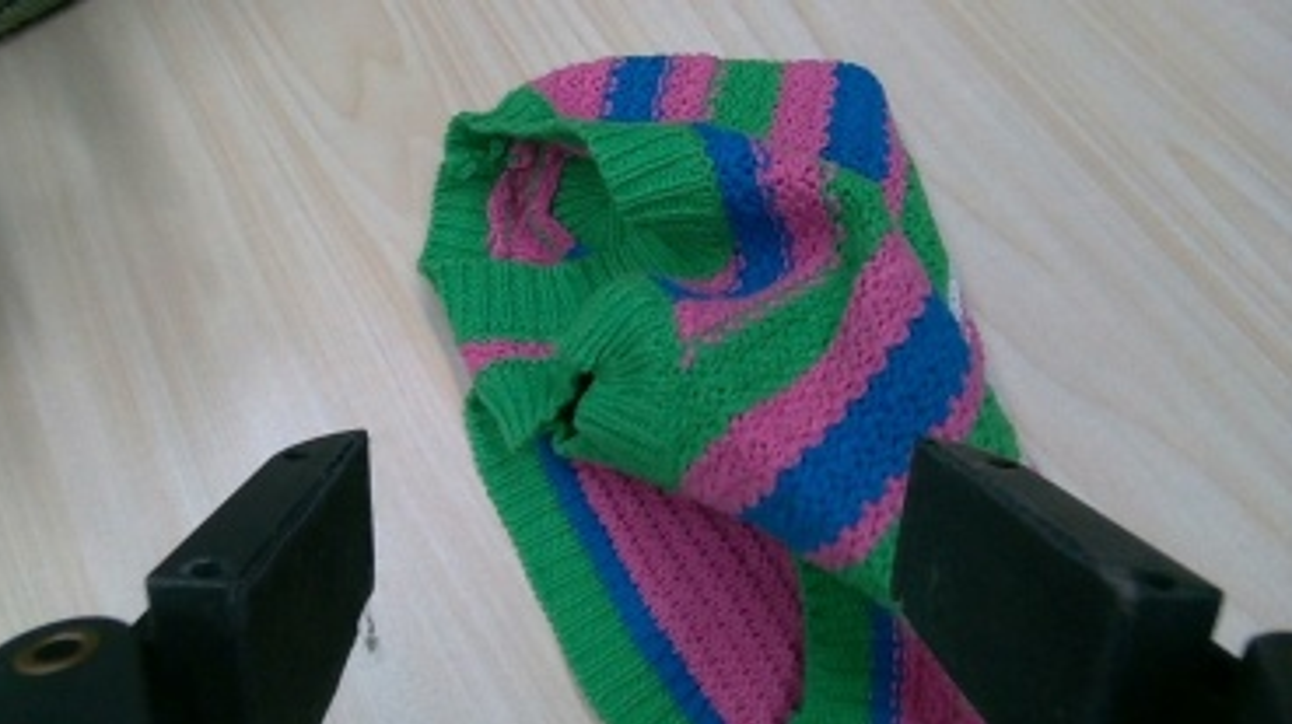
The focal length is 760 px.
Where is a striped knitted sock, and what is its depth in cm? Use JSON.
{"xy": [688, 260], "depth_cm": 19.1}
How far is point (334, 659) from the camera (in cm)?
8.3
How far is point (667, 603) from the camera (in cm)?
18.5
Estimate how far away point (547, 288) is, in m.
0.20
